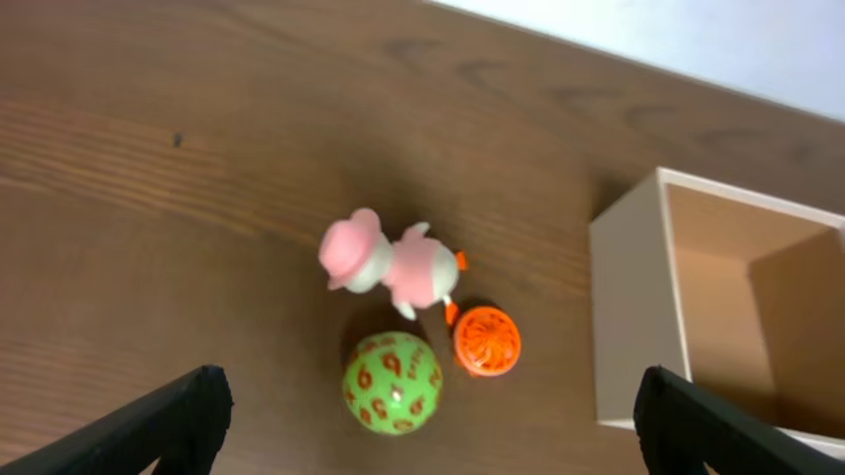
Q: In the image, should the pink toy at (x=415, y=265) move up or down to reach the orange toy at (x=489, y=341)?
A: Down
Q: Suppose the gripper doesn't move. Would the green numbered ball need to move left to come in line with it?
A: No
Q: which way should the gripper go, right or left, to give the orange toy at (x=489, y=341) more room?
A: Left
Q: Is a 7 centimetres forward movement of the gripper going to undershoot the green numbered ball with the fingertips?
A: Yes
